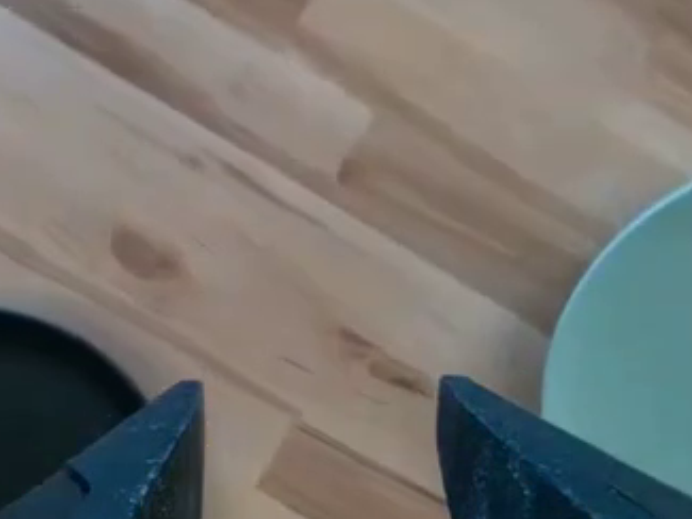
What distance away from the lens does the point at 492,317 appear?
12.50 inches

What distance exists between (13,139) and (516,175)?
0.227 meters

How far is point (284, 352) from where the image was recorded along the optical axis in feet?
1.035

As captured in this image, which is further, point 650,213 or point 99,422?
point 99,422

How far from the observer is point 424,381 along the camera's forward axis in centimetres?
31.9

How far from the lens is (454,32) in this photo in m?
0.309

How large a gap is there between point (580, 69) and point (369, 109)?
0.295 ft

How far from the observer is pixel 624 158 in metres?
0.314

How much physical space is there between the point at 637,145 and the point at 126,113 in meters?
0.223

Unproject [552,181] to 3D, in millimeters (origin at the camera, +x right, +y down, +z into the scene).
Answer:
(88, -33, 314)

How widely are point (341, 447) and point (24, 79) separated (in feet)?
0.734

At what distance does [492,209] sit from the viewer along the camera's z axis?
0.314 meters

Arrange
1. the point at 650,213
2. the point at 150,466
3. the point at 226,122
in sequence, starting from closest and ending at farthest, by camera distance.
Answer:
the point at 150,466 < the point at 650,213 < the point at 226,122

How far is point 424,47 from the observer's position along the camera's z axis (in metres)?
0.309

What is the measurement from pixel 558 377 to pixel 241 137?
17.1cm

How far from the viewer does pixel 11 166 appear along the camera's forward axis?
30.6 cm

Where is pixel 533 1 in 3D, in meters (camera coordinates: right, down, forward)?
(0.078, -0.109, 0.309)

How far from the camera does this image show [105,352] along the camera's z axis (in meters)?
0.312

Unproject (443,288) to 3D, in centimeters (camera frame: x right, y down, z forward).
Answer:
(4.2, 1.3, 31.6)

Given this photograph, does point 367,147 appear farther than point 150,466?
Yes

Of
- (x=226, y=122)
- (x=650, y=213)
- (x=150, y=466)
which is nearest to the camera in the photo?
(x=150, y=466)

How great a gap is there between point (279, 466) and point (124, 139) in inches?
6.61

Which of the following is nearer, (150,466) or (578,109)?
(150,466)
